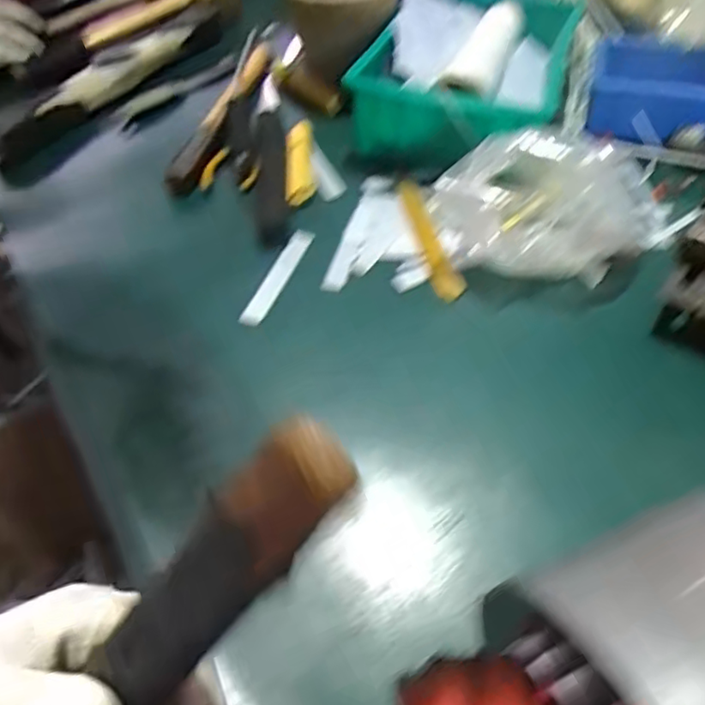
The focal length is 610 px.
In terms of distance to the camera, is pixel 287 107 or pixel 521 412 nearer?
pixel 521 412

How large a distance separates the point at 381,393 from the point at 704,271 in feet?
0.781

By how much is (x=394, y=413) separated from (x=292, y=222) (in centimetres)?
18.1

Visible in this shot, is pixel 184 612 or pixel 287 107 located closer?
pixel 184 612

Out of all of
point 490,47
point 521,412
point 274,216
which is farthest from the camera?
point 490,47

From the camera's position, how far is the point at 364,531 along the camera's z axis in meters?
0.437

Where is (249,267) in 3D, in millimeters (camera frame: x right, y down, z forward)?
(-81, -67, 484)

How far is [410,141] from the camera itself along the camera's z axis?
54.1cm

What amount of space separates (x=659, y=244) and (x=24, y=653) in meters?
0.492

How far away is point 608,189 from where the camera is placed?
0.527 metres

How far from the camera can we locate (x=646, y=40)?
2.026ft

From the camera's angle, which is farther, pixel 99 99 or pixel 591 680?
pixel 99 99

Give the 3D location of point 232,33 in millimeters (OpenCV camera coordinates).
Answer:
(-132, -352, 679)

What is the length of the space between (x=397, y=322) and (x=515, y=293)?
0.090 metres

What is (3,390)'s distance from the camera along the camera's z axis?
128.1 cm

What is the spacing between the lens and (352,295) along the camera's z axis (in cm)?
46.1

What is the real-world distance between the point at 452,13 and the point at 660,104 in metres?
0.220

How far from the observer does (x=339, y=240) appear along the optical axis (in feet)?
1.628

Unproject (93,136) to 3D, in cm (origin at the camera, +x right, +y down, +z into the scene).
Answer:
(-25.2, -20.9, 59.6)

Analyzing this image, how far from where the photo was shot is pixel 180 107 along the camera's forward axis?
606 millimetres

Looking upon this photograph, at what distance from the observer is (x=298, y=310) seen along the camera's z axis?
0.454m

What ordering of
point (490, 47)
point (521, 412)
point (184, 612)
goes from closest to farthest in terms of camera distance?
1. point (184, 612)
2. point (521, 412)
3. point (490, 47)

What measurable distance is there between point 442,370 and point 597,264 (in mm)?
145
